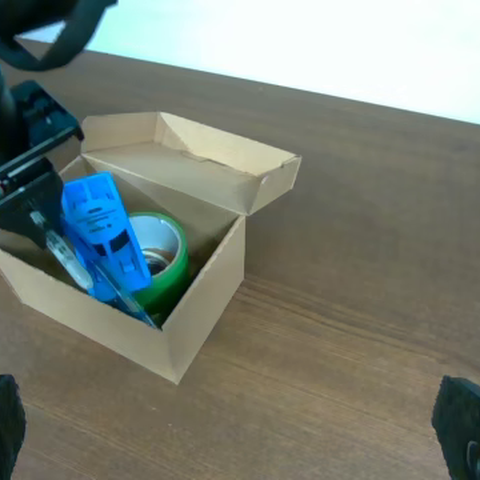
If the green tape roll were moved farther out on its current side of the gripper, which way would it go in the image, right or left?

left

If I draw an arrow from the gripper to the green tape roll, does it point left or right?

left

